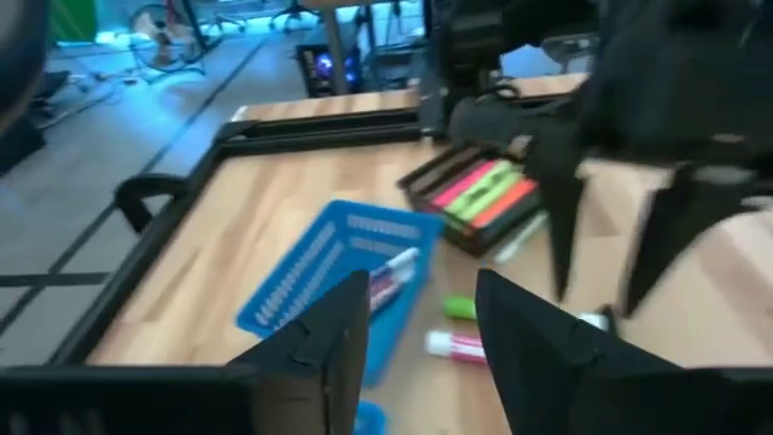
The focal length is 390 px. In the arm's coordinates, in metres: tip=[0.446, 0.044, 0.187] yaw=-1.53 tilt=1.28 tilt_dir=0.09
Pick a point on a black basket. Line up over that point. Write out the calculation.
Black basket: pixel (423, 183)
Where the gripper would land: below the picture
Offset right in the picture ≈ 0.002 m
Offset up in the picture ≈ 0.282 m
Picture right, in the arm's axes = (cos(yaw), sin(yaw)) = (cos(-1.53), sin(-1.53)) = (0.041, -0.999)
Picture up, in the arm's axes = (-sin(yaw), cos(yaw)) = (0.999, 0.041)
Move = offset right × picture right + offset up × picture up = 0.002 × (0.041, -0.999) + 0.282 × (0.999, 0.041) = (0.282, 0.010) m
Goal = tip + move = (0.446, 0.044) + (0.282, 0.010) = (0.728, 0.054) m
Distance to move = √(0.282² + 0.010²) = 0.282 m
Lined up before moving (within 0.02 m)? 0.282 ≥ 0.02, so no
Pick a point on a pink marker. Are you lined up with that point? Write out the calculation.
Pink marker: pixel (452, 344)
Where the gripper would land: below the picture
Offset right in the picture ≈ 0.005 m
Offset up in the picture ≈ 0.104 m
Picture right, in the arm's axes = (cos(yaw), sin(yaw)) = (cos(-1.53), sin(-1.53)) = (0.041, -0.999)
Picture up, in the arm's axes = (-sin(yaw), cos(yaw)) = (0.999, 0.041)
Move = offset right × picture right + offset up × picture up = 0.005 × (0.041, -0.999) + 0.104 × (0.999, 0.041) = (0.104, -0.001) m
Goal = tip + move = (0.446, 0.044) + (0.104, -0.001) = (0.550, 0.043) m
Distance to move = √(0.104² + (-0.001)²) = 0.104 m
Lined up (within 0.02 m)? 0.104 ≥ 0.02, so no
